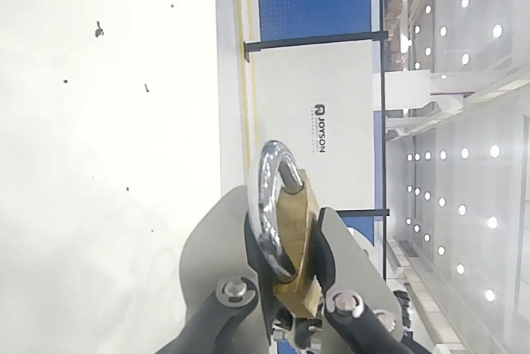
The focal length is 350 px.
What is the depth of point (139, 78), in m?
0.31
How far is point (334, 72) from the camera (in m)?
2.80
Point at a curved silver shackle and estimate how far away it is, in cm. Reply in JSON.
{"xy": [276, 173], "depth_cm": 11.2}
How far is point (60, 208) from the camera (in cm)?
22.1
